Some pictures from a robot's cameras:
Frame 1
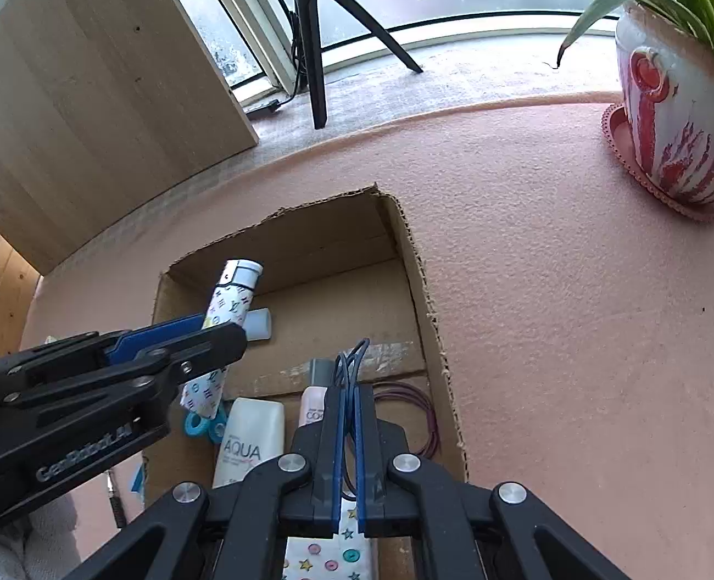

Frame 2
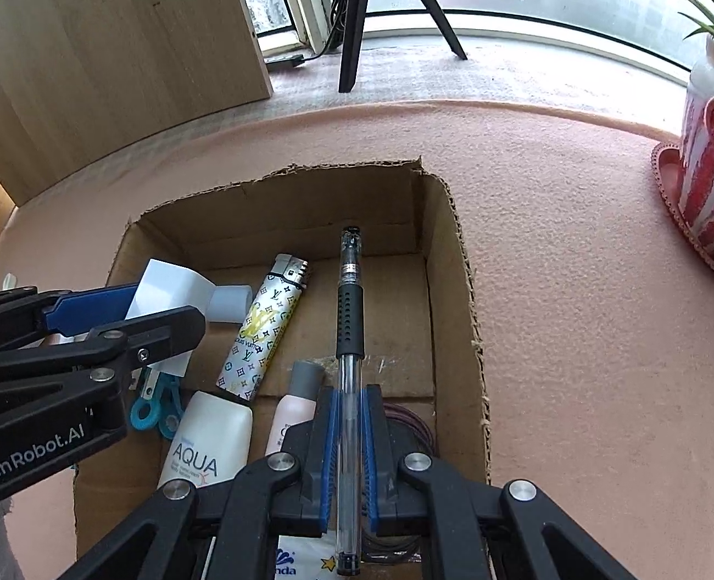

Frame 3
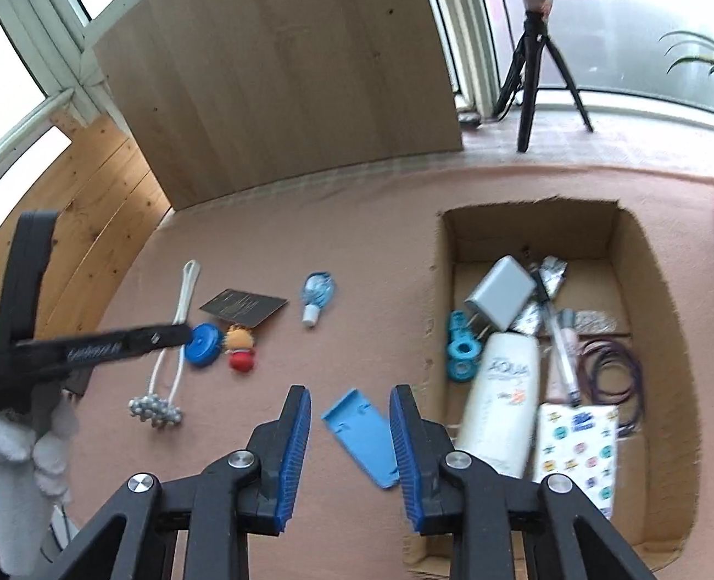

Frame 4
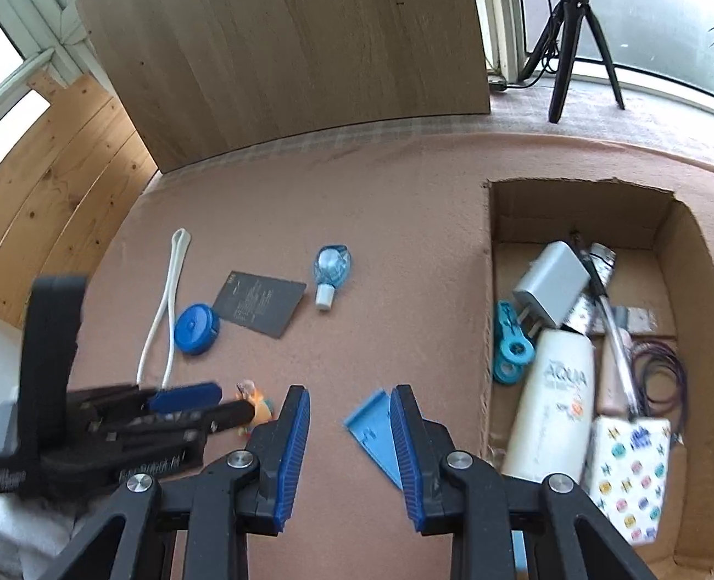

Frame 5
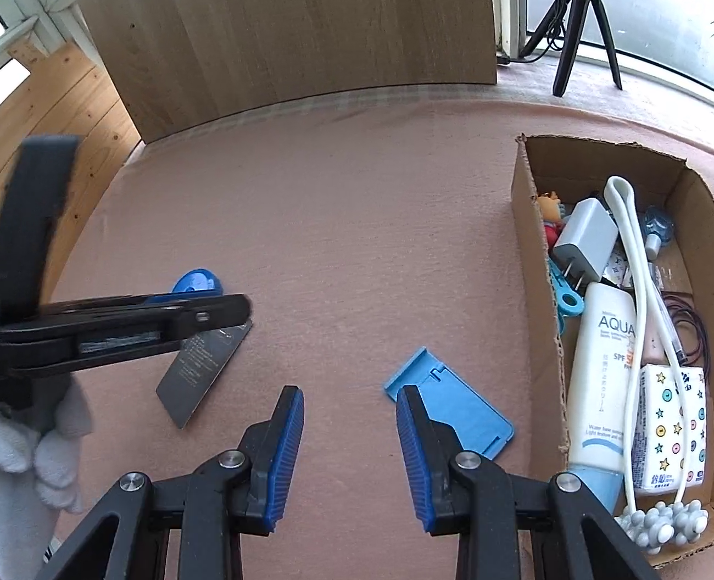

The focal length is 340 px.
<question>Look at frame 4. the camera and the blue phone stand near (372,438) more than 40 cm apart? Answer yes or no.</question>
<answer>no</answer>
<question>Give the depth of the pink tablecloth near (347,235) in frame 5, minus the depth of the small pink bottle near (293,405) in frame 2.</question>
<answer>12.0 cm</answer>
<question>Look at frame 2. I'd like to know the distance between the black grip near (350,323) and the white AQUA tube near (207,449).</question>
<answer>about 8.9 cm</answer>
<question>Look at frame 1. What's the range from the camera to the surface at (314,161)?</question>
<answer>about 31.3 cm</answer>
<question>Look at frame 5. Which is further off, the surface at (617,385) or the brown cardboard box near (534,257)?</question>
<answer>the brown cardboard box near (534,257)</answer>
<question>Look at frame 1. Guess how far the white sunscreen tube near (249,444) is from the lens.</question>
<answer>about 17.4 cm</answer>
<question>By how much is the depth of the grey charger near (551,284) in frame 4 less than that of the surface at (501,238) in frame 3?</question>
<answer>8.4 cm</answer>
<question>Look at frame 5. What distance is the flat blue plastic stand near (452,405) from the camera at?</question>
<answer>about 18.4 cm</answer>
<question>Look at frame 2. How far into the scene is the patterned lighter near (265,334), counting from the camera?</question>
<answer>about 16.4 cm</answer>
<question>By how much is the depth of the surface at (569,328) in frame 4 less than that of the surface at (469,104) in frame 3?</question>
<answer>28.6 cm</answer>
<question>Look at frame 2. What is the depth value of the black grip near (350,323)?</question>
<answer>about 12.2 cm</answer>
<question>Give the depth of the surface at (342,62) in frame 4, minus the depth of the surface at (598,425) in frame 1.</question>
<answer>19.9 cm</answer>
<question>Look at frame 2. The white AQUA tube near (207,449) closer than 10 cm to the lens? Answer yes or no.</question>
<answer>no</answer>
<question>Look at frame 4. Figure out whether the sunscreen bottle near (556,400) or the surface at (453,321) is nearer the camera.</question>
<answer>the sunscreen bottle near (556,400)</answer>
